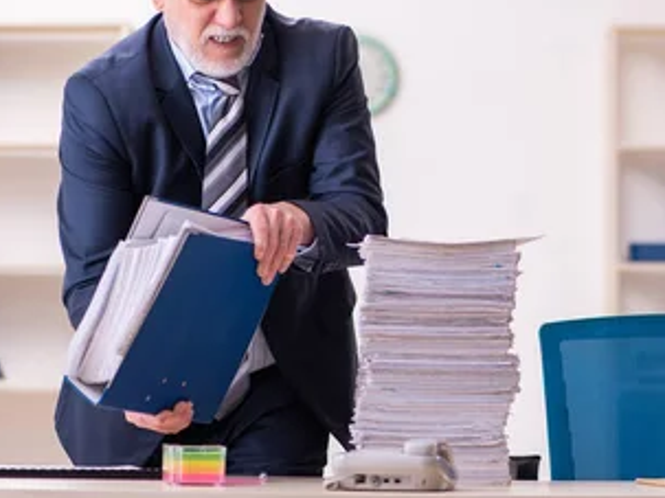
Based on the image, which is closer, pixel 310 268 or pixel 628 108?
pixel 310 268

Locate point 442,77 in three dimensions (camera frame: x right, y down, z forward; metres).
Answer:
(0.37, -0.57, 5.98)

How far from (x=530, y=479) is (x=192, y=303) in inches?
26.8

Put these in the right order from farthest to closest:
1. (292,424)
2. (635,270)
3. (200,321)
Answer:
(635,270), (292,424), (200,321)

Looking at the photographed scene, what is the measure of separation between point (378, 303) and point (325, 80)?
0.51 metres

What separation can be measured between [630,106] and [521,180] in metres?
0.45

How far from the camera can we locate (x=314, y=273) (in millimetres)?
2549

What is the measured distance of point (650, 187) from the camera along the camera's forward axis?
19.7 ft

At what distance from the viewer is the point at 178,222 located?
231 cm

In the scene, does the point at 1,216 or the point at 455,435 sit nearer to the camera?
the point at 455,435

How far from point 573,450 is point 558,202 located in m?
2.91

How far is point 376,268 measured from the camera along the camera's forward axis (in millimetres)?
2363

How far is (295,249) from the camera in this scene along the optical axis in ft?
7.80

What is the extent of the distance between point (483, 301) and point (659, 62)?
3.79 meters

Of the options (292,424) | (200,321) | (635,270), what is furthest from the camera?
(635,270)

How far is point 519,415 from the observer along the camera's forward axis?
5.95 metres

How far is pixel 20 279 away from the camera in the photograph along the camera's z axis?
608cm

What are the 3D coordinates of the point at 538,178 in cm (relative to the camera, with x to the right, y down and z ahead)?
(69, -23, 597)

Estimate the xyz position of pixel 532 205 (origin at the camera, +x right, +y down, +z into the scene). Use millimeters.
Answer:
(665, -146, 5964)

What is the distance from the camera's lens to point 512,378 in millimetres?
2400

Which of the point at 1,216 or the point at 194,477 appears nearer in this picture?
the point at 194,477

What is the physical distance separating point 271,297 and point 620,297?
11.4 ft

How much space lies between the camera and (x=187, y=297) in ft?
7.42
